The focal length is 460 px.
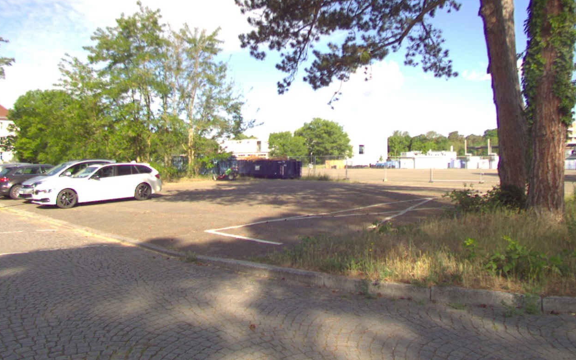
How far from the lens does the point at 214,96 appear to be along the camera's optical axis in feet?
103

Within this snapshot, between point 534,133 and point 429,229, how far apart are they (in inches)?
132

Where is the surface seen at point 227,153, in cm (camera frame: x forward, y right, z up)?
(3042, -405, 173)

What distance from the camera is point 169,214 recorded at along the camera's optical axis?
12863mm

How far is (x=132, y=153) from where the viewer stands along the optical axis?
2613 centimetres

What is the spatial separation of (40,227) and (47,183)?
483cm

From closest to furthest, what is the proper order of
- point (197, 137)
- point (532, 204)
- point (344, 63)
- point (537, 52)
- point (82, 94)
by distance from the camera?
point (537, 52) → point (532, 204) → point (344, 63) → point (82, 94) → point (197, 137)

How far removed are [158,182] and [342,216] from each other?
8814mm

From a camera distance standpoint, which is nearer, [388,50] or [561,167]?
[561,167]

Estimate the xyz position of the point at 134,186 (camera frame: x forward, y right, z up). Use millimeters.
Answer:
(16866, -5736, -222)

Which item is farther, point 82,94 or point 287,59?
point 82,94

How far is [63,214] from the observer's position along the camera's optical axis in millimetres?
13785

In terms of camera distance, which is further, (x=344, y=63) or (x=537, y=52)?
(x=344, y=63)

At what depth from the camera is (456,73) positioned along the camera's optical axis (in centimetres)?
1689

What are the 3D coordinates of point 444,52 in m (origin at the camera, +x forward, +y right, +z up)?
(16.00, 5.42, 4.31)

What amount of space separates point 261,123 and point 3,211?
1682 centimetres

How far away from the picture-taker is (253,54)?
13666 mm

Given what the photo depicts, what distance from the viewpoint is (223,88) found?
3294 cm

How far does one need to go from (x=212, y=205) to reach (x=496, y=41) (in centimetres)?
933

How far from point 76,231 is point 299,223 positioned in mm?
5294

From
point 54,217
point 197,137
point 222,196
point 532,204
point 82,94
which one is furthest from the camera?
point 197,137

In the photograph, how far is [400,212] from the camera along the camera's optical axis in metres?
12.3

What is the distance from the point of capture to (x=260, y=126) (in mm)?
29290
